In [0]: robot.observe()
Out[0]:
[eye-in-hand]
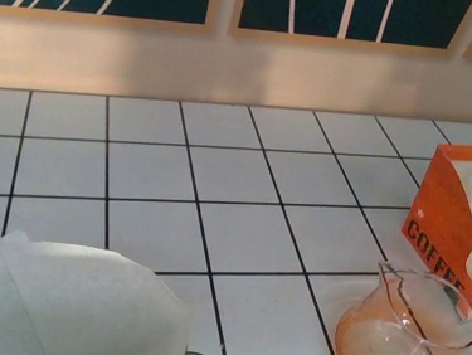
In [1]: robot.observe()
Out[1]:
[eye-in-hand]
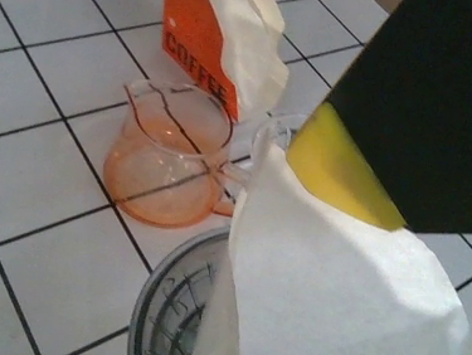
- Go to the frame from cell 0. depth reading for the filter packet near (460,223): 49.2 cm
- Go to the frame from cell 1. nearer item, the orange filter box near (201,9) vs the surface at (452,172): The surface at (452,172)
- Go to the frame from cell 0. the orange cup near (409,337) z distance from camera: 47.8 cm
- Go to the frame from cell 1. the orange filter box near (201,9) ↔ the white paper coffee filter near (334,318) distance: 35.6 cm
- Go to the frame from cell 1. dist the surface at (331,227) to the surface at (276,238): 1.6 cm
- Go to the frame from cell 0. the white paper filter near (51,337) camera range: 24.3 cm
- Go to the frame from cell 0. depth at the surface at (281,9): 64.6 cm
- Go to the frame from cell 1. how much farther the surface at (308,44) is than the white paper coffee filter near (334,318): 47.4 cm
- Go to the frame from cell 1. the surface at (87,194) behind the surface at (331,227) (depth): 26.0 cm
